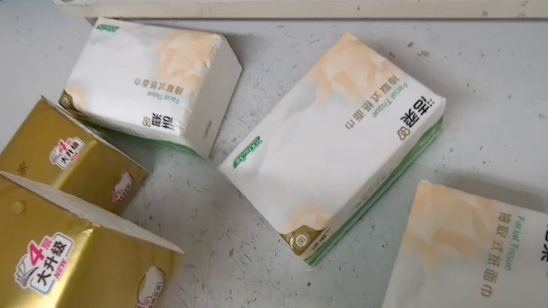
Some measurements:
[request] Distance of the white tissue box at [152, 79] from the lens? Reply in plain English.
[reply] The camera is 13.2 inches from the white tissue box at [152, 79].
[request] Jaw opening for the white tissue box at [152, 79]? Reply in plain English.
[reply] Just about 3.5 inches.
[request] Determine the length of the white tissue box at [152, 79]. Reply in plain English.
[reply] Around 5.5 inches long.
